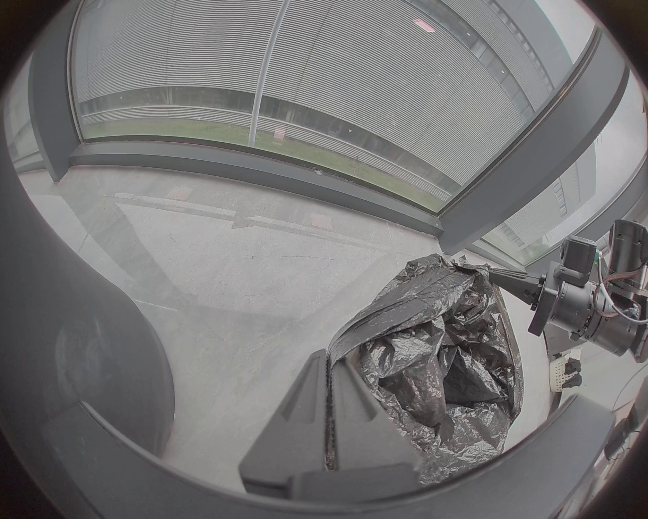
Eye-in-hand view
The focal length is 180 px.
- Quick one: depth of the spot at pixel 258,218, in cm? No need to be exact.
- Around 37cm
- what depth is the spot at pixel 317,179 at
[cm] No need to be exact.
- Around 44cm
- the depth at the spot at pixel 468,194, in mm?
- Around 490mm
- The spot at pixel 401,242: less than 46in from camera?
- Yes
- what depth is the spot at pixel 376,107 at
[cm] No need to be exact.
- Around 33cm
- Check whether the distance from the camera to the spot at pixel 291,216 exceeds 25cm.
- Yes
